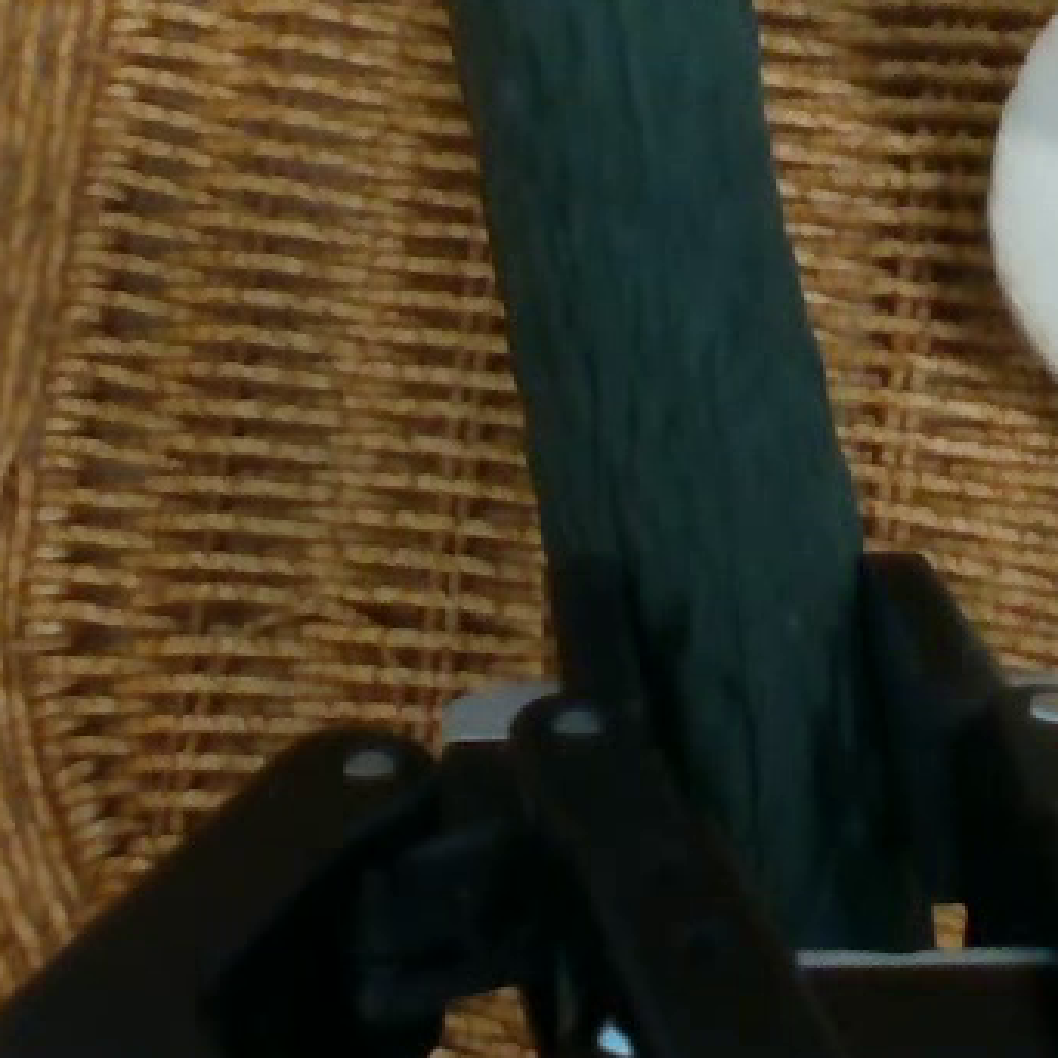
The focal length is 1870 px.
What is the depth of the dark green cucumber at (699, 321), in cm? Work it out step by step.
True span ≈ 3.0 cm
Edges: (514, 355), (803, 303)
Apparent span = √((803 − 514)² + (355 − 303)²) = 294 px
Distance = focal length × true span / apparent span = 1870 × 3.0 / 294 = 19.1 cm
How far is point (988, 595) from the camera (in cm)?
24.1
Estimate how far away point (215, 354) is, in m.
0.262
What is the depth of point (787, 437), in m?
0.188
